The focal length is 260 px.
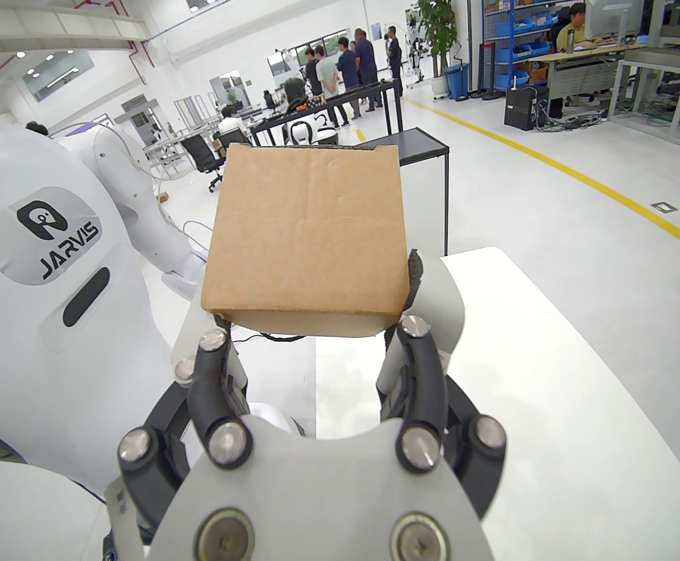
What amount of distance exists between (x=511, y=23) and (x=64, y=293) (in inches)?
223.18

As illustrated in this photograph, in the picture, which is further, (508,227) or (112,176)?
(508,227)

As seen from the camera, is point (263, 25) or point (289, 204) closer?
point (289, 204)

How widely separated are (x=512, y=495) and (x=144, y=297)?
62.8 centimetres

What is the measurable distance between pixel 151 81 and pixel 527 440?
7.989 m

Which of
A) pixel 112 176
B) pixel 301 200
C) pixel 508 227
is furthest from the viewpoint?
pixel 508 227

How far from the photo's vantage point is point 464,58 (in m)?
4.347

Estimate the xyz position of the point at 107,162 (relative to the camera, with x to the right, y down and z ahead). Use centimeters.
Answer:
(-31.5, -15.1, 34.8)

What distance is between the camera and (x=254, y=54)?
17.816 feet

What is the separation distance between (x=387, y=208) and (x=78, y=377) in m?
0.320

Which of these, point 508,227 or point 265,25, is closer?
point 508,227

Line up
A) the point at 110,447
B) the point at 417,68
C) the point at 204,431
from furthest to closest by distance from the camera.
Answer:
the point at 417,68 → the point at 110,447 → the point at 204,431

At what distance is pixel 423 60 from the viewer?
5.756 meters

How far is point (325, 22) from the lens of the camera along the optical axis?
5202 millimetres

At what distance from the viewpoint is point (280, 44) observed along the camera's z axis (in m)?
5.369

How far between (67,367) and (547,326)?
813 mm

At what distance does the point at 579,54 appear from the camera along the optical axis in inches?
102.20

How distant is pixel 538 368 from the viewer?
49.7 cm

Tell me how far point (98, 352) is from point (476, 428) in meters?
0.339

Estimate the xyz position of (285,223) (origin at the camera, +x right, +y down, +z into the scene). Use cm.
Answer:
(-1.9, -1.9, 10.6)

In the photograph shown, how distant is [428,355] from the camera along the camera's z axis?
0.078 metres

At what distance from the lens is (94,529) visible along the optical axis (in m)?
1.061

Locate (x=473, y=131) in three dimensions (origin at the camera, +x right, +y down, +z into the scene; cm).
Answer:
(205.9, -197.6, 354.7)
